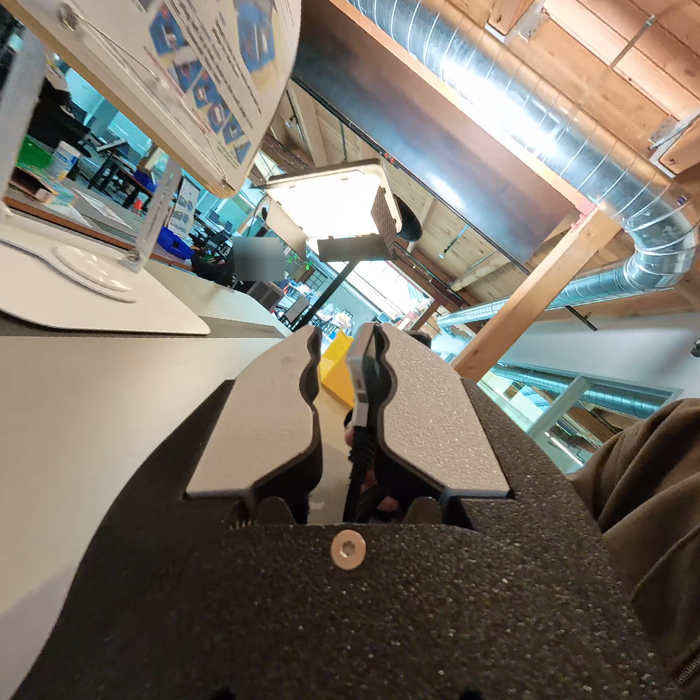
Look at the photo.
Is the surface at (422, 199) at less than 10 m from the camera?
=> yes
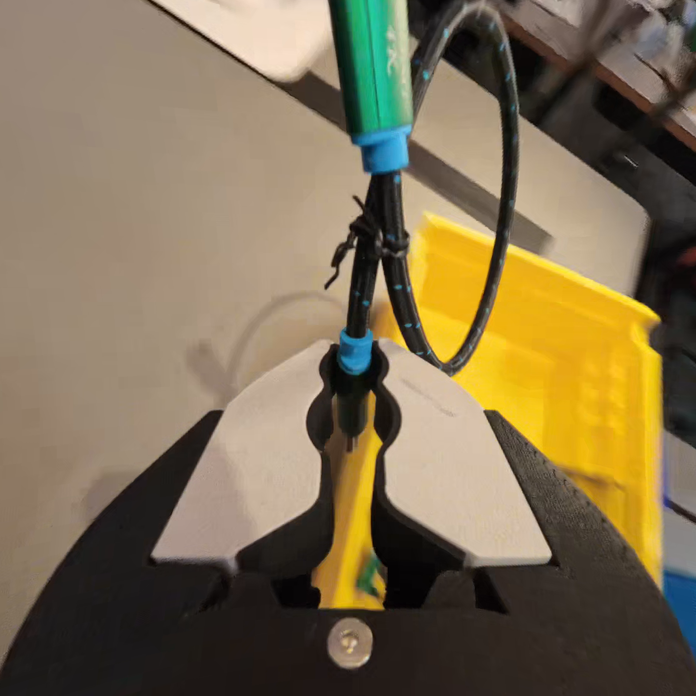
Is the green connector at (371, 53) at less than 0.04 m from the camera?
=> no
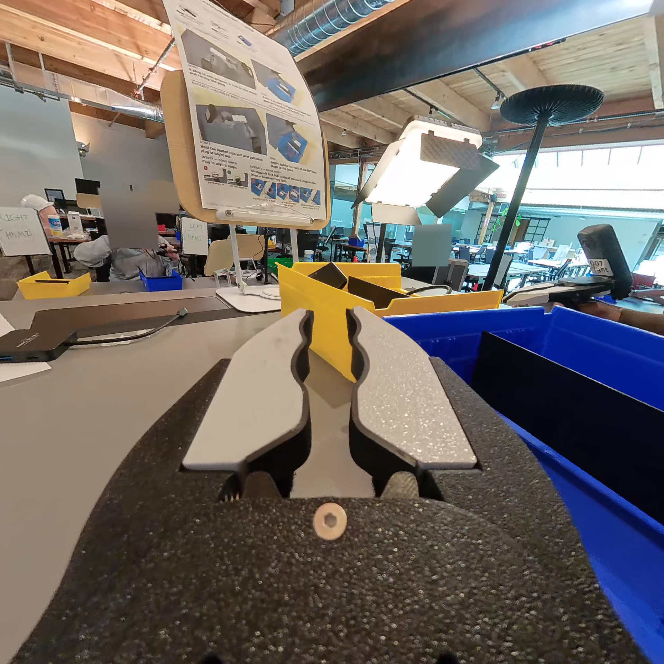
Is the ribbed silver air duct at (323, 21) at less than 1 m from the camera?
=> no
